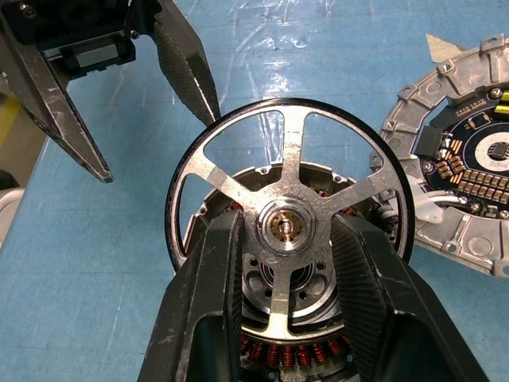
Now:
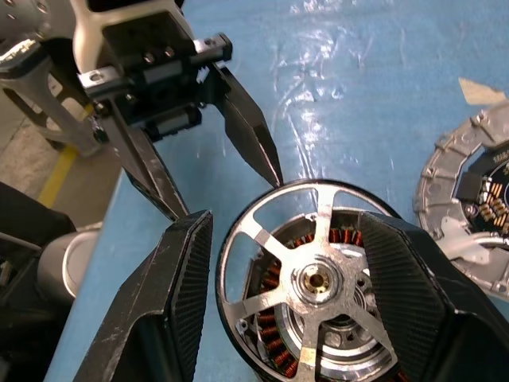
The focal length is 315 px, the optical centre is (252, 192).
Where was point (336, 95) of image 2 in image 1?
[299, 44]
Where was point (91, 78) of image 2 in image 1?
out of view
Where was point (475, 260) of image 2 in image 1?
[428, 219]
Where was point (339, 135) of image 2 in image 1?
[300, 88]
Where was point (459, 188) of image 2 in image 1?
[418, 143]
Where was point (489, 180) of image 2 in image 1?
[449, 135]
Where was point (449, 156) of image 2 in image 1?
[412, 109]
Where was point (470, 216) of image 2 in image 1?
[427, 173]
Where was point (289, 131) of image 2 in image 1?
[246, 81]
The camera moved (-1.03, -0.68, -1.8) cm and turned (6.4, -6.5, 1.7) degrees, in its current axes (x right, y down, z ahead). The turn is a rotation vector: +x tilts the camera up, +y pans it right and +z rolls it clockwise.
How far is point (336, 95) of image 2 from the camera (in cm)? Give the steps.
Same point in image 1: (299, 44)
Lens distortion: small
With the camera's turn undone = (299, 44) rotated by (-6.4, 6.5, -1.7) degrees = (329, 80)
Parallax in y = 80 - 95 = -15 px
Pixels from centre = 80 - 192 = -112 px
Depth = (focal length * move down - pixels from centre * move ahead) / parallax = (315 * (-0.68) - (-112) * (-1.8)) / (-15) = (-214.2 - 201.6) / (-15) = -415.8 / (-15) = 27.7 cm
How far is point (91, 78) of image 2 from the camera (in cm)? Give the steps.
Same point in image 1: out of view, so can't triangulate
Estimated depth ~ 15.0 cm
